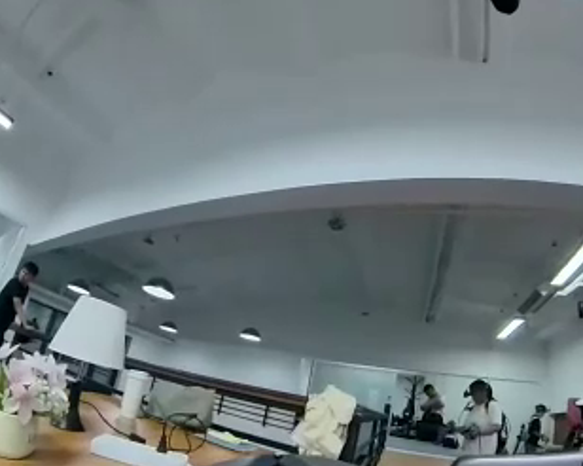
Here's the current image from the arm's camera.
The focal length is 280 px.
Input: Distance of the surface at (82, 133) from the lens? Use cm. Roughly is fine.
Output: 342
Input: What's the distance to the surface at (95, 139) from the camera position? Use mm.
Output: 3533
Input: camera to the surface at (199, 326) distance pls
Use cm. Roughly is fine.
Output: 566
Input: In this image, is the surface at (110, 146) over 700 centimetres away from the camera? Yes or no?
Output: No
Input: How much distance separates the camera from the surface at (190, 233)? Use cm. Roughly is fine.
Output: 453
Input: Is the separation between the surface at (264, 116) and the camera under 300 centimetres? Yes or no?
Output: Yes
